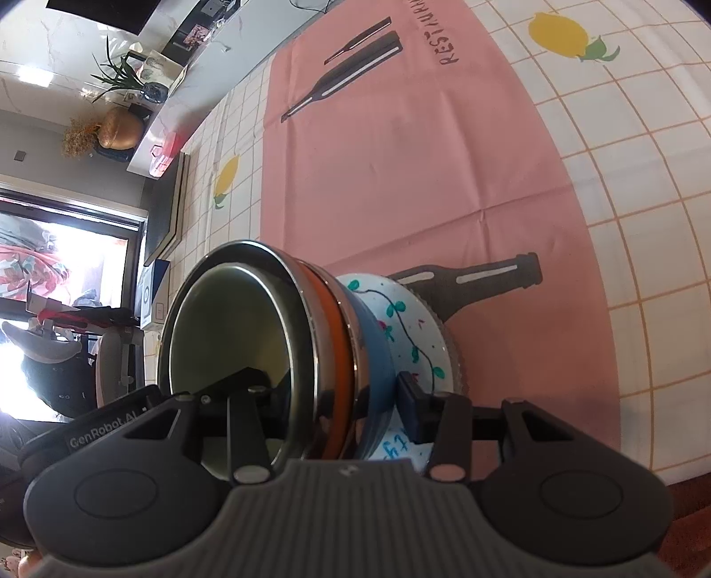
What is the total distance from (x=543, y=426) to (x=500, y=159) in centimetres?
18.1

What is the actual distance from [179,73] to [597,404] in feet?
7.495

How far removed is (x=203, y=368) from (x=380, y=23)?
1.279 feet

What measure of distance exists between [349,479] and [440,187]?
8.26 inches

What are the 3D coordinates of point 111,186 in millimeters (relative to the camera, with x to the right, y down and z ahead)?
(-1884, -883, 2012)

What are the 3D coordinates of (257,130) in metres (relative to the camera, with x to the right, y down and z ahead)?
(-0.128, -0.232, 0.404)

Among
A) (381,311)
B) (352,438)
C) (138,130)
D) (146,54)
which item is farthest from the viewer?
(138,130)

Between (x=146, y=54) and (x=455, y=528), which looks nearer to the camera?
(x=455, y=528)

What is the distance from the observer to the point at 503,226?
0.188 meters

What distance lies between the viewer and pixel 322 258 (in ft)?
0.936

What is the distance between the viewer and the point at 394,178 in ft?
0.810

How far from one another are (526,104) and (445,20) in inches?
5.75

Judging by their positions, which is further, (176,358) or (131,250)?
(131,250)

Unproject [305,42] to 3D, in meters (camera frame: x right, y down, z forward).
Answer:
(-0.066, -0.376, 0.380)

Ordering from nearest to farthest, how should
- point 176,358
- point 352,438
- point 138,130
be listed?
point 352,438 < point 176,358 < point 138,130

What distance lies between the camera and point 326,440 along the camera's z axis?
0.341 feet

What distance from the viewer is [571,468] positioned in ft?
0.166

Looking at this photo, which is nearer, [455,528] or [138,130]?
[455,528]

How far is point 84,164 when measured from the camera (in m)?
1.769

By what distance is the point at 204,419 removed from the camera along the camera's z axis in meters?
0.088

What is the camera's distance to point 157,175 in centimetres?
183.7

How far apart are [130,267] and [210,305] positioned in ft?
8.884

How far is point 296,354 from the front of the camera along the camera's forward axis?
106 mm
